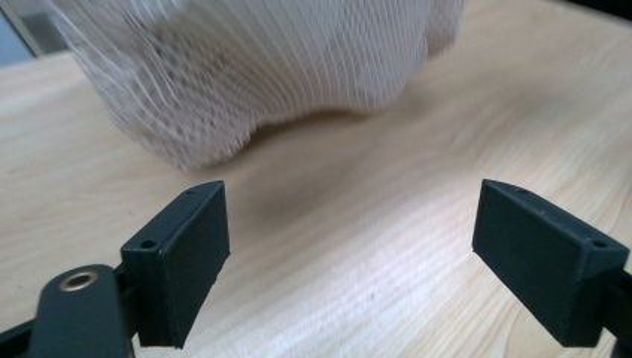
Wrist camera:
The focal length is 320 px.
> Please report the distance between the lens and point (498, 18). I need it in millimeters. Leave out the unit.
403
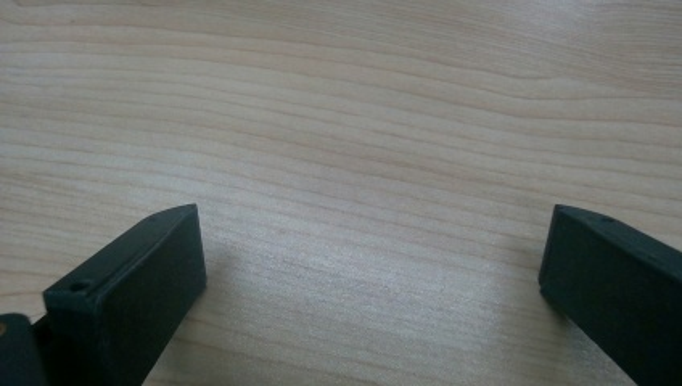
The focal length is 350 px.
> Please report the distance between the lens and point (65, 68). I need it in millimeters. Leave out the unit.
132
